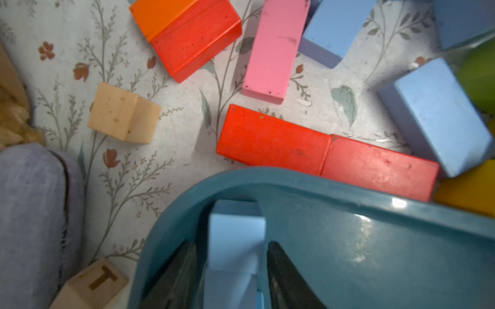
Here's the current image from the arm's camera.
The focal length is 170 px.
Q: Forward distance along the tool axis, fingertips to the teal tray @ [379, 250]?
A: About 0.7 centimetres along the axis.
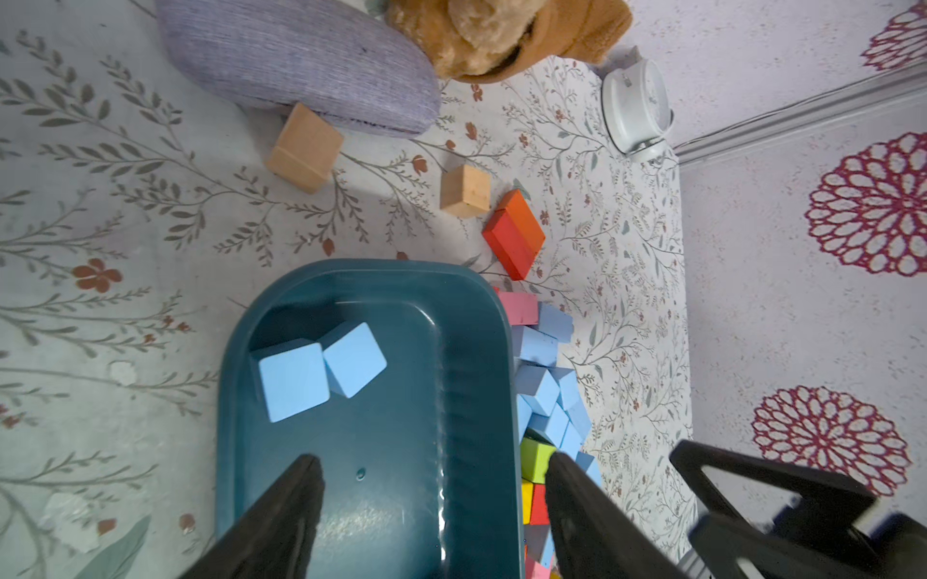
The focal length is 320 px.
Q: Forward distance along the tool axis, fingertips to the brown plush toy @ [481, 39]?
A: About 18.1 centimetres along the axis.
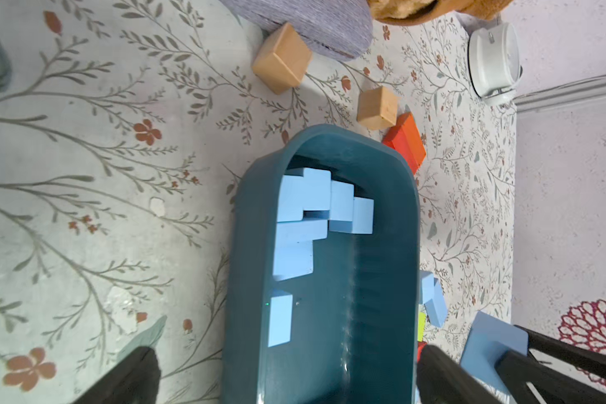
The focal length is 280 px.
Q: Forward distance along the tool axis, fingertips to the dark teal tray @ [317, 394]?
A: About 8.4 centimetres along the axis.
